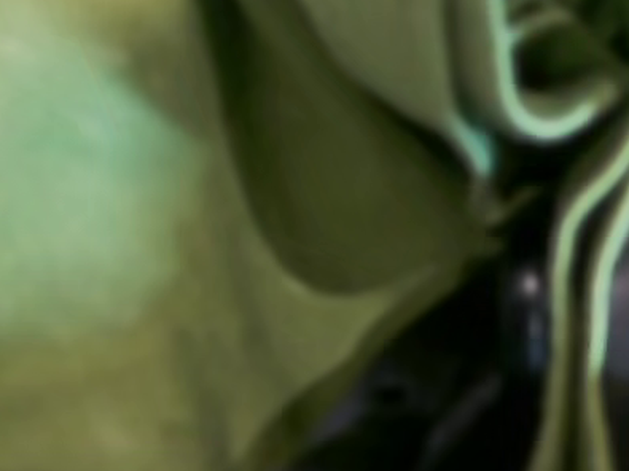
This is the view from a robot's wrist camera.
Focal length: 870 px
- Tell me the distance between the camera and the spot at pixel (161, 194). [inches] Digits only.
= 5.5
- Which sits closer to the camera, the spot at pixel (21, 215) or the spot at pixel (344, 443), in this frame?
= spot at pixel (344, 443)
- checking depth order, the spot at pixel (281, 247) or the spot at pixel (387, 452) nearer the camera?
= spot at pixel (387, 452)
- Depth of the spot at pixel (206, 379) from the viewer? [inches] Digits only.
= 5.3
- What's the depth to the spot at pixel (86, 245)? [inches] Digits only.
= 5.4
